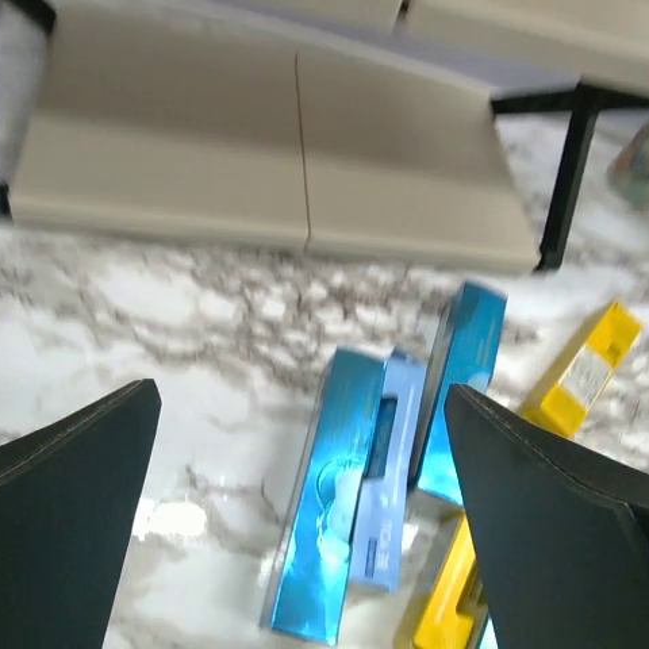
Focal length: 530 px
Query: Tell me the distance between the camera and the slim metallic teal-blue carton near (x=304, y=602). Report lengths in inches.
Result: Around 12 inches.
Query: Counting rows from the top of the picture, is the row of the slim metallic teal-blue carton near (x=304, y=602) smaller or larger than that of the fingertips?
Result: Larger.
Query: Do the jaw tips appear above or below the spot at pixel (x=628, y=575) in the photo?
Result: Above.
